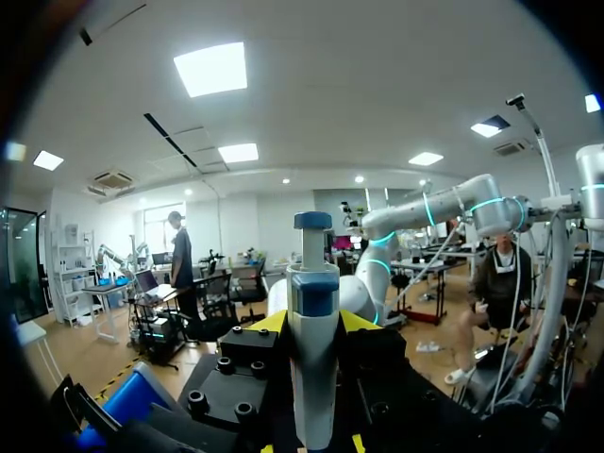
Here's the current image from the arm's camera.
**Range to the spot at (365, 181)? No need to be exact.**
514cm

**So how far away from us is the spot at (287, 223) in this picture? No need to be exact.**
533cm

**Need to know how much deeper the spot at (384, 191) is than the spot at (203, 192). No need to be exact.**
177cm

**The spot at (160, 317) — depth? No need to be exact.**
202cm

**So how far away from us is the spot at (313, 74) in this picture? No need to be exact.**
140cm

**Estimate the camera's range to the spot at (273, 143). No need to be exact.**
281cm

